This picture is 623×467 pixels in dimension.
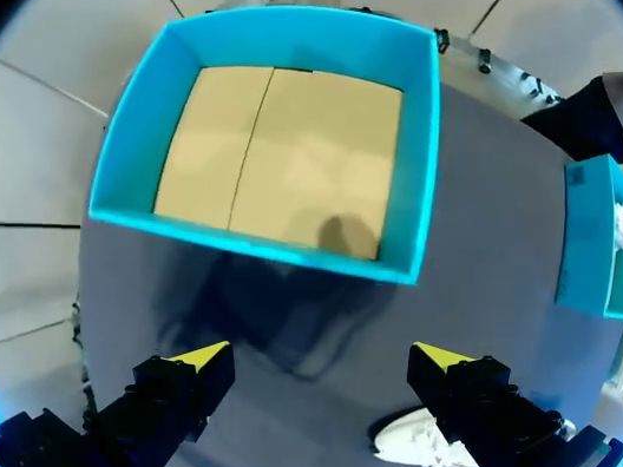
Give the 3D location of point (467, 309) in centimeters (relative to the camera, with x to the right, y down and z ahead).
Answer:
(24.5, 11.6, 32.3)

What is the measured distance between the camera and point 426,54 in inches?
8.47

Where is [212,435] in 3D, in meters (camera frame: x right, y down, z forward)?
(-0.200, 0.386, 0.337)

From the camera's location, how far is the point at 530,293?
0.315 metres

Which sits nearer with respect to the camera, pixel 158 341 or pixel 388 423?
pixel 388 423

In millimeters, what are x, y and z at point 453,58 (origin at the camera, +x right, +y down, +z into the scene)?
(879, -1151, 1109)

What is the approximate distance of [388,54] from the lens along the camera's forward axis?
263 mm

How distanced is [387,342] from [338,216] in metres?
0.197

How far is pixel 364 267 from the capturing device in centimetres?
19.6

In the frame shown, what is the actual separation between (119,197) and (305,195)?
10.36 inches

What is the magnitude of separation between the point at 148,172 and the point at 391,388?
50.7cm

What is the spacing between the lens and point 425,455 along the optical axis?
24.4 centimetres

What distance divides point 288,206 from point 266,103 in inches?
6.71

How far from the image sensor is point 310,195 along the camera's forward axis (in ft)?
1.106

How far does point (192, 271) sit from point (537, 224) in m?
0.601

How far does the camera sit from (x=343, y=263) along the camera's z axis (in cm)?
19.9

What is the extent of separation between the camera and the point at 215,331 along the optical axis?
343 mm

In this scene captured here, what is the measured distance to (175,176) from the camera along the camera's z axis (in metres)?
0.349

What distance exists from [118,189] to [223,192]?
158 millimetres
